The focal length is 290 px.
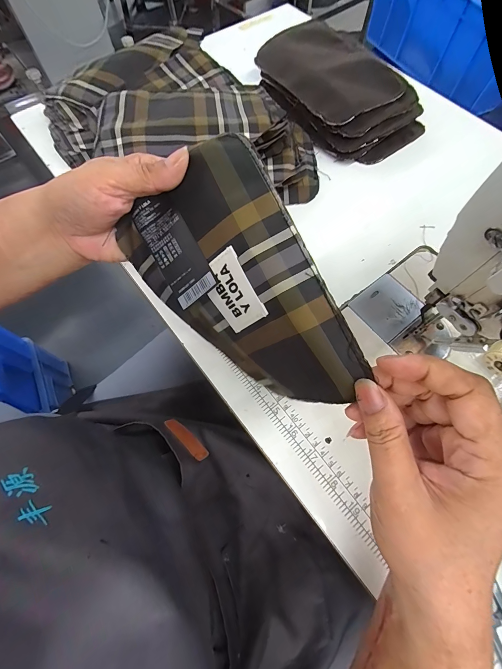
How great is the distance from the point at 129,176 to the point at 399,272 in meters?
0.28

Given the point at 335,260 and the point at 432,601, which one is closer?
the point at 432,601

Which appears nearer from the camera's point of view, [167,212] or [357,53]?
[167,212]

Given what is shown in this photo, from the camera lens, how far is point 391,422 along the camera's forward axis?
0.16 m

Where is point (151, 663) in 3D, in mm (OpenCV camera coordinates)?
(-57, 188, 167)

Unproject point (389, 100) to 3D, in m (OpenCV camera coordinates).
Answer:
(0.178, -0.300, 0.377)

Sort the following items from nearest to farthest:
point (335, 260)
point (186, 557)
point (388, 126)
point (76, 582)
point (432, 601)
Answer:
1. point (432, 601)
2. point (76, 582)
3. point (186, 557)
4. point (335, 260)
5. point (388, 126)

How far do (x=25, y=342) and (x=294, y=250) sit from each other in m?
0.99

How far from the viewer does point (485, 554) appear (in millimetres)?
128

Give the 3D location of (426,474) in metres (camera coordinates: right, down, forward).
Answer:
(0.089, 0.071, 0.150)

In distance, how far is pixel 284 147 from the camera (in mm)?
344

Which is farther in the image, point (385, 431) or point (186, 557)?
point (186, 557)

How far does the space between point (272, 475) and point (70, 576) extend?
271 millimetres

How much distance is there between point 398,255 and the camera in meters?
0.33

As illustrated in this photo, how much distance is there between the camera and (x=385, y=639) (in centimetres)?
15.6

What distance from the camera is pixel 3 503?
0.561ft

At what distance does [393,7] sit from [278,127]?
99.8 centimetres

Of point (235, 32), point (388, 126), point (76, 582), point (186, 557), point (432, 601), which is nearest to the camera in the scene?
point (432, 601)

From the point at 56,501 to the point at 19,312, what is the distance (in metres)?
1.15

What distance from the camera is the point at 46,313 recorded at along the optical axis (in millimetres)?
1092

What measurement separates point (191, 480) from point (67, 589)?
0.576 ft

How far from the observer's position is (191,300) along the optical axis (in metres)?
0.20

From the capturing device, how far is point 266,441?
0.843 feet
